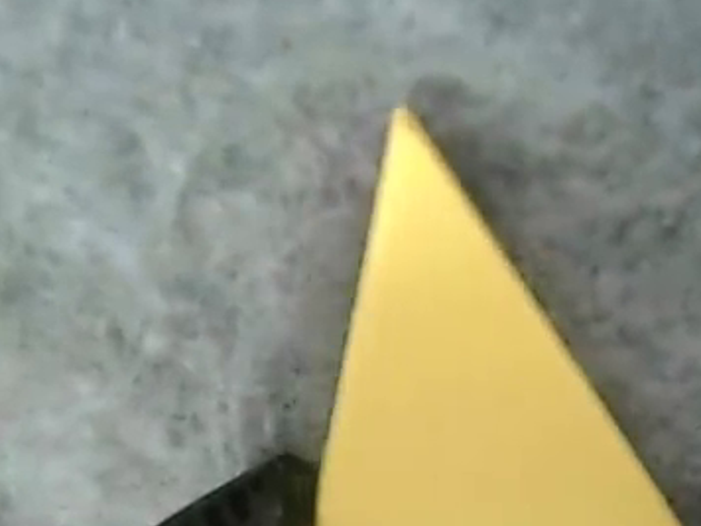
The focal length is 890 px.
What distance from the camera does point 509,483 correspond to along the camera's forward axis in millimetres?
104

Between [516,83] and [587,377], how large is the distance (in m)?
0.036

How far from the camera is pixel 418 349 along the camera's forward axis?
0.101m

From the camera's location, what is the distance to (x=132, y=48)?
0.095m

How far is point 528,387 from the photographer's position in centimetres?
10.2

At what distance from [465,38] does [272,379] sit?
0.045 meters

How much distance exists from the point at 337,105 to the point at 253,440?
0.142ft

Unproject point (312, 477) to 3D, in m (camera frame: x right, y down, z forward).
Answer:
(-0.005, 0.027, 0.110)

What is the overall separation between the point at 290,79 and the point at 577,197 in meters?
0.034

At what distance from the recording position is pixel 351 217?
0.330ft

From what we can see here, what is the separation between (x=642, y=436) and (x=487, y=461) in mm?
21

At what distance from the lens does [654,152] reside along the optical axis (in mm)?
97

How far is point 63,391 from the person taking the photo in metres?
0.110

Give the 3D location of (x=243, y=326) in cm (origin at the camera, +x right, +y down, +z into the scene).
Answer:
(-1.3, 0.8, 10.6)

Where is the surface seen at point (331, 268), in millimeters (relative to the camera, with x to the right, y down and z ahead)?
(-2, 1, 103)

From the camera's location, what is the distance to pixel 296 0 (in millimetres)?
93

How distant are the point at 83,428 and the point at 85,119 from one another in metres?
0.039

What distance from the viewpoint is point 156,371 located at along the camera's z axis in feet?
0.356
